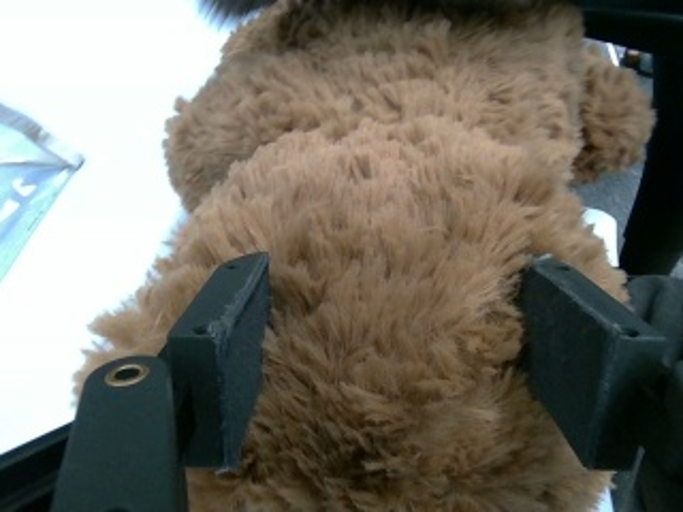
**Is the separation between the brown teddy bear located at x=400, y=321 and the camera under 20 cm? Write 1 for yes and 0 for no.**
1

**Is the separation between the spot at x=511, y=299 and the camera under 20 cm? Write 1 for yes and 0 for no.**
1

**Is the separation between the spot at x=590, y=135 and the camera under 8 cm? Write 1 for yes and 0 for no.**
0

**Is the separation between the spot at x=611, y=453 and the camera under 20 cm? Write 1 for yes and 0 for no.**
1

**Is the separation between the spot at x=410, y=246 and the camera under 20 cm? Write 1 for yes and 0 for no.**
1

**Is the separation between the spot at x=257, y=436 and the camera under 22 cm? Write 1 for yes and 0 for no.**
1

